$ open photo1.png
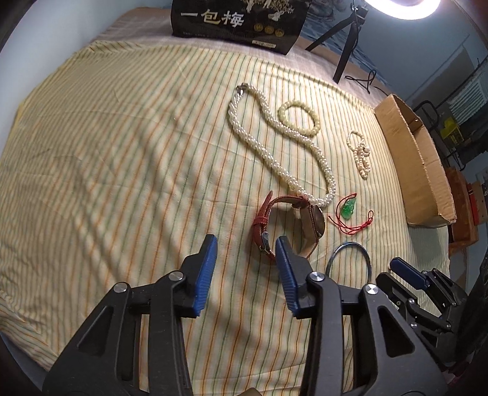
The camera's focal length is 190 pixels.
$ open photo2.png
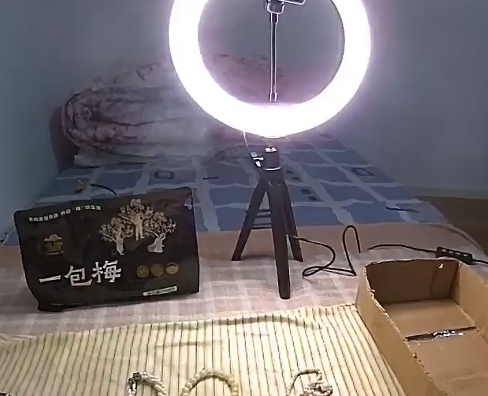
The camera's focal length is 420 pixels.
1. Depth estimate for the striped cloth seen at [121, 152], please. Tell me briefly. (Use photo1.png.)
It's roughly 5.6 inches from the lens.
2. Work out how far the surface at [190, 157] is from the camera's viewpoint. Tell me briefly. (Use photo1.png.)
Maybe 6.2 inches.
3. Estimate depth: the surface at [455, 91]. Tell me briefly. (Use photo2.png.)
Maybe 73.8 inches.
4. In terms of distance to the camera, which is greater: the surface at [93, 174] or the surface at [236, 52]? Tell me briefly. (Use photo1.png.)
It would be the surface at [236, 52].
